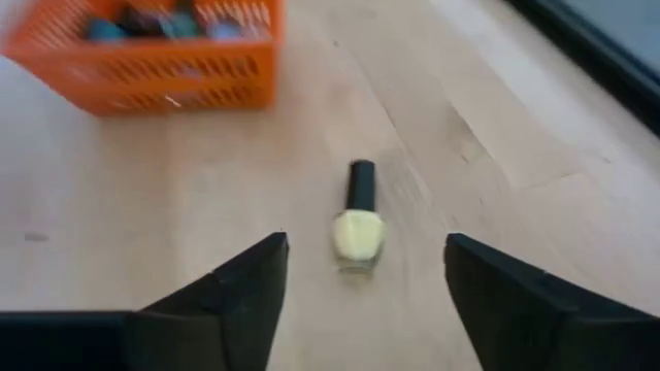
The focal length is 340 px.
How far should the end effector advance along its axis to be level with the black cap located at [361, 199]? 65 millimetres
